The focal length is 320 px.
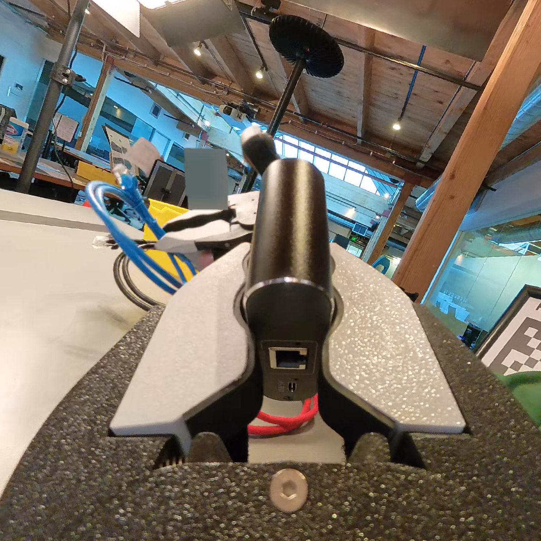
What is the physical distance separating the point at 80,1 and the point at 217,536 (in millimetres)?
930

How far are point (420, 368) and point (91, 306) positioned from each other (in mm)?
341

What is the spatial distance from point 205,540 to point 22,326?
28.0cm

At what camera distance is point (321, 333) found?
0.09 meters

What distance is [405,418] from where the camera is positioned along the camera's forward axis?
0.06 meters

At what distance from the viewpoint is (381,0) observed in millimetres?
2004

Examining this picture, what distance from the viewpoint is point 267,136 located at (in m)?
0.31

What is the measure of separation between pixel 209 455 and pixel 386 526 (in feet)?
0.10

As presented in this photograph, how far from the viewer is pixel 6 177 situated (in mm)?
1848

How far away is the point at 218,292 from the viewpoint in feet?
0.33

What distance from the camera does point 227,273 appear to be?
0.11m

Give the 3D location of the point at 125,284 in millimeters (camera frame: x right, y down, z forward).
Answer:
(-169, 18, 387)

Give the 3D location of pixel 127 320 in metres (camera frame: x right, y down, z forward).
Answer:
(-0.144, 0.052, 0.336)

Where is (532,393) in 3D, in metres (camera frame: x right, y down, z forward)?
(0.257, 0.122, 0.297)

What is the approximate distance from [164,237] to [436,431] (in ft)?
1.15

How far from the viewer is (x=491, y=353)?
651mm

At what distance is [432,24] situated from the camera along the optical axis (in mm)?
1907
